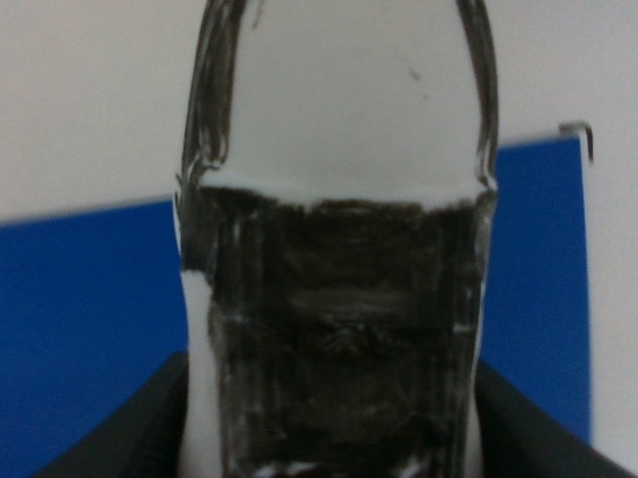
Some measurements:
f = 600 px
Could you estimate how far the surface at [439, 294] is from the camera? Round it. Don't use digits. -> fourteen centimetres
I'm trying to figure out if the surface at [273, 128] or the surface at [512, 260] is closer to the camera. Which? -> the surface at [273, 128]
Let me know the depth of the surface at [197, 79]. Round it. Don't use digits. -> nine centimetres
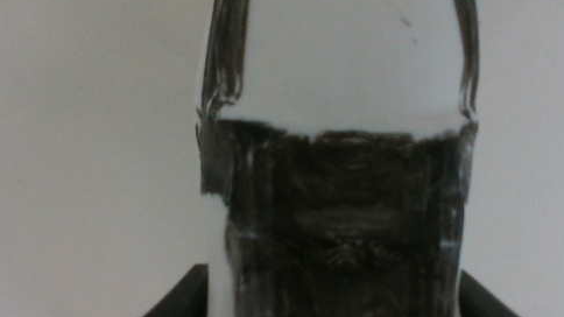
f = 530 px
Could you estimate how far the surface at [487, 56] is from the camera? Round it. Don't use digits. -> fifteen centimetres
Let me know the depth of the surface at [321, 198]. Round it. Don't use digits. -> eight centimetres
